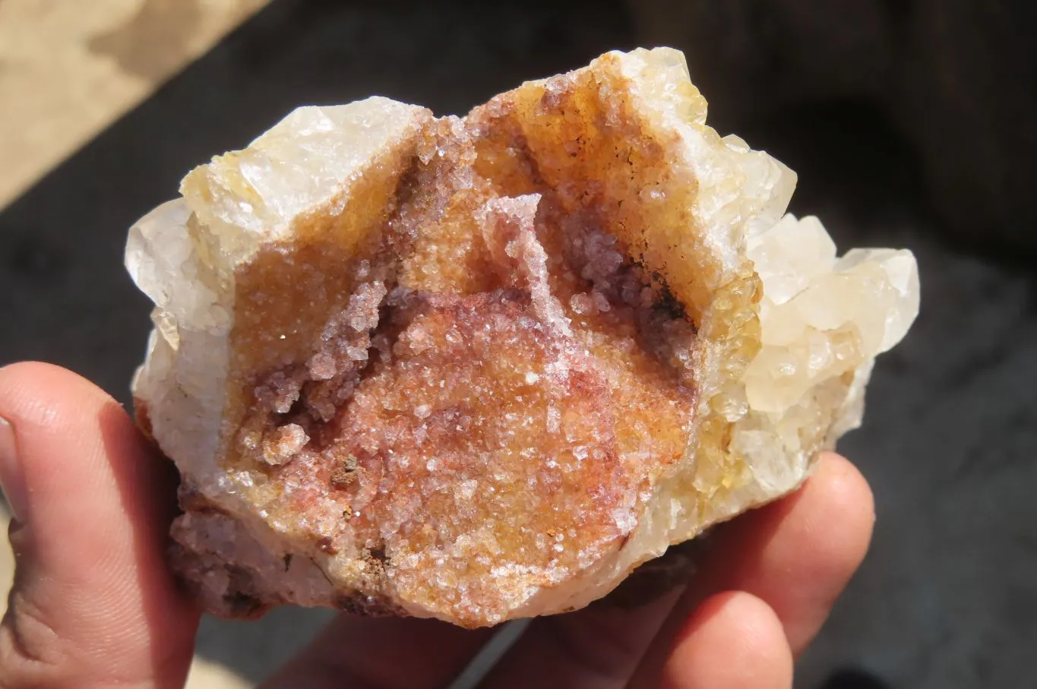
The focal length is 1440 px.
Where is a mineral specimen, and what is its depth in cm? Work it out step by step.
Pixel: (494, 348)
Opposite edges: (139, 410), (911, 273)
Size in the image = √((911 - 139)² + (410 - 273)²) = 784 px
Actual size ≈ 9.8 cm
Depth = focal length × actual size / size in the image = 1440 × 9.8 / 784 = 18.0 cm
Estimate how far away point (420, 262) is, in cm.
18.3
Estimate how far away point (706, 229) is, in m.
0.18
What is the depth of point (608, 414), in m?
0.18
